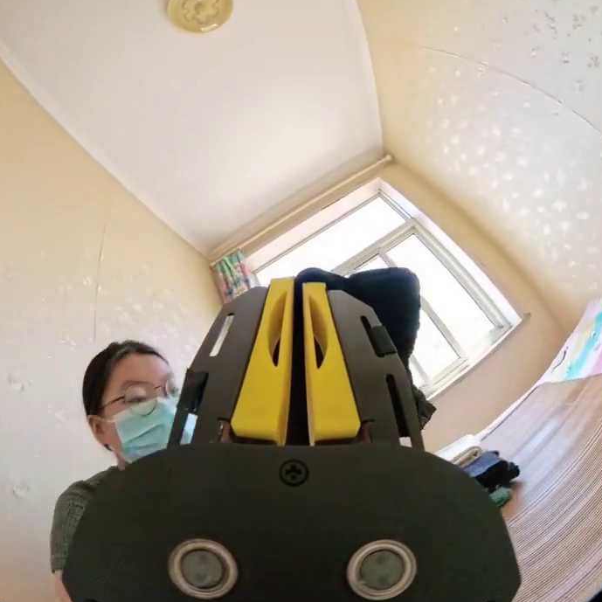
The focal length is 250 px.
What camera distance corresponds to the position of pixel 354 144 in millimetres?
2274

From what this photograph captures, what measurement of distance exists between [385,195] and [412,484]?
2943mm

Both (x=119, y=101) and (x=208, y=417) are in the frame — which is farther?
(x=119, y=101)

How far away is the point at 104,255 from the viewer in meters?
1.09

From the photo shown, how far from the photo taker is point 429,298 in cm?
208.0

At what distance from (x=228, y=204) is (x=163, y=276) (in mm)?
1080

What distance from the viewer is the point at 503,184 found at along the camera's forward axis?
1293 mm

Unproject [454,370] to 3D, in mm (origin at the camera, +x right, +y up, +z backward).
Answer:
(1227, -563, -1715)

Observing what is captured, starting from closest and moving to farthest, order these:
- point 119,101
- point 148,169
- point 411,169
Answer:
point 119,101 < point 148,169 < point 411,169

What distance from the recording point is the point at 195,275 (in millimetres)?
2152

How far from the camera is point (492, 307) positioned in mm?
1779

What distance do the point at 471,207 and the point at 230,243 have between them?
2.48 metres

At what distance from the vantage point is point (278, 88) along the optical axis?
152.6 centimetres

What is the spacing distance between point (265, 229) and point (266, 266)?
452 millimetres

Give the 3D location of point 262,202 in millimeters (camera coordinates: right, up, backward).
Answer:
(-405, 1038, -2446)

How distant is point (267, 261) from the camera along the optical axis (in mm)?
2782

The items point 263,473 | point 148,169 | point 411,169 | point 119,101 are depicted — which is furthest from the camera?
point 411,169

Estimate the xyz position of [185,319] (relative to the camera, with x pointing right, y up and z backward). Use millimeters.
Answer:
(-804, -136, -1607)

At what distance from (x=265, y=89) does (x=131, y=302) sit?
1.84 meters

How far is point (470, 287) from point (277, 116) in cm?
228.5

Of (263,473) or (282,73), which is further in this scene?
(282,73)

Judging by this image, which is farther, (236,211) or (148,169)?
(236,211)

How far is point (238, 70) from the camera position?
1.29 metres
